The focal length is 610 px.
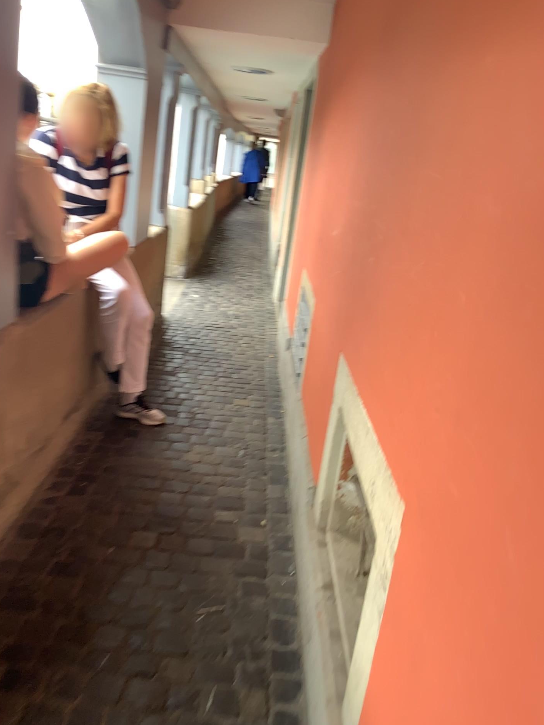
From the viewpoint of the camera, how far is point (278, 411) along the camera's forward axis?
3346 mm

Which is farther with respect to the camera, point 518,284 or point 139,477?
point 139,477

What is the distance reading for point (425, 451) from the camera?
93 centimetres

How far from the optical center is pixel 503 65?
811 mm

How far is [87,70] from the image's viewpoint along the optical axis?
2448mm

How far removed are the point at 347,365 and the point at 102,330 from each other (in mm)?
1616

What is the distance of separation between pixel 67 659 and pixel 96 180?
1.98 m

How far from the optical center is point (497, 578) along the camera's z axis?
0.64m

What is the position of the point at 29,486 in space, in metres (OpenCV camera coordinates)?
(-0.87, 0.45, 2.20)

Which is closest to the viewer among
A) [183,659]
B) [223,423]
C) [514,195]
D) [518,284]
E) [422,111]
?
[518,284]

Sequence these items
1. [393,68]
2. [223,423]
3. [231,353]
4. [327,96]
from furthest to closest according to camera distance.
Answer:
[231,353] > [223,423] > [327,96] > [393,68]

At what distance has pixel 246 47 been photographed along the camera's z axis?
4.12 m

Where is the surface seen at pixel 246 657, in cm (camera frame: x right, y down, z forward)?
(-7, 82, 170)

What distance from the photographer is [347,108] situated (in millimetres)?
2267

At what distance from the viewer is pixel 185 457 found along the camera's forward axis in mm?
2765

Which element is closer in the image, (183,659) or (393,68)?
(393,68)

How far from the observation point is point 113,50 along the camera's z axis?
308 cm

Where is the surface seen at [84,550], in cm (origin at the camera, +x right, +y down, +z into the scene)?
(-63, 63, 205)

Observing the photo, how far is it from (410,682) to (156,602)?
120 cm

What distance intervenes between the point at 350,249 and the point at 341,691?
1167mm

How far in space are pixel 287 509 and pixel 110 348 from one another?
119 centimetres

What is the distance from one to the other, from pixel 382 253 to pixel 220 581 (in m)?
1.19

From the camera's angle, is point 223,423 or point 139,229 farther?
point 139,229
